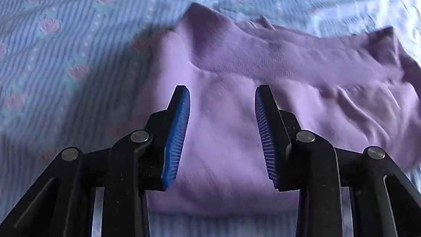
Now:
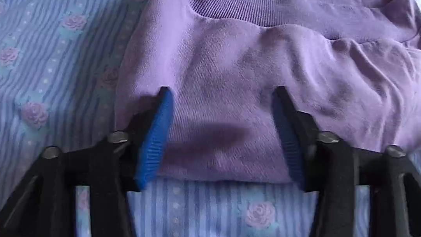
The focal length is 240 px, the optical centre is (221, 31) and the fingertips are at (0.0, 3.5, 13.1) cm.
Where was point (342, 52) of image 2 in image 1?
[330, 99]
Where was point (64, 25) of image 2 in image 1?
[69, 74]
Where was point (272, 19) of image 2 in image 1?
[265, 72]
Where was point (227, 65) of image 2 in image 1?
[227, 120]
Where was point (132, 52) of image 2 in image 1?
[137, 104]
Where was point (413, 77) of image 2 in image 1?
[397, 114]
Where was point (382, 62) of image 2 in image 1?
[367, 104]
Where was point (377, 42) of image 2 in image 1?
[361, 86]
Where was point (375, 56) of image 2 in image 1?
[360, 99]
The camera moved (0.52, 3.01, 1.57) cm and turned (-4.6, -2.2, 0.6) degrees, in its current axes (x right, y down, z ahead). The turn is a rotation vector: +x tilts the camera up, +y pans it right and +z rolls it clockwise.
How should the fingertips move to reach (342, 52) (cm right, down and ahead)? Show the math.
In image 1: (330, 99)
Lens distortion: too large to triangulate
Depth by eye: about 17.5 cm
Right of the camera: about 9.7 cm
Down from the camera: about 1.7 cm
From the fingertips = (right, down, depth) - fingertips = (9.7, 1.7, 17.5) - (0.0, 3.5, 13.1) = (9.7, -1.8, 4.4) cm
Would the fingertips close on that exact spot? no
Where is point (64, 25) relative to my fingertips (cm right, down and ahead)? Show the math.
In image 1: (69, 74)
Lens distortion: too large to triangulate
Depth by eye: about 16.9 cm
Right of the camera: about -13.2 cm
Down from the camera: about -0.5 cm
From the fingertips = (right, down, depth) - fingertips = (-13.2, -0.5, 16.9) - (0.0, 3.5, 13.1) = (-13.2, -4.0, 3.8) cm
Would the fingertips close on that exact spot? no
